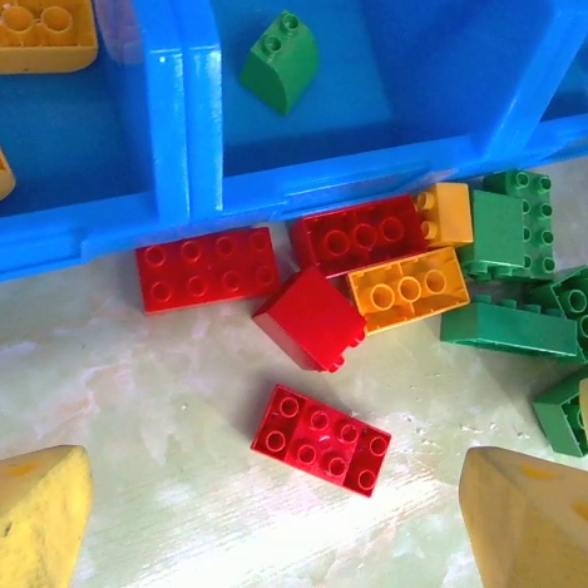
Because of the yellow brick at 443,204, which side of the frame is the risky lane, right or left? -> right
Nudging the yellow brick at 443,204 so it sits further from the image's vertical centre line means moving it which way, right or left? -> right
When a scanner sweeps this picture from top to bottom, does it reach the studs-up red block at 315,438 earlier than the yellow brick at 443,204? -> no
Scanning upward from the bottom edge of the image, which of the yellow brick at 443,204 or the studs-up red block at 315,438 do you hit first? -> the studs-up red block
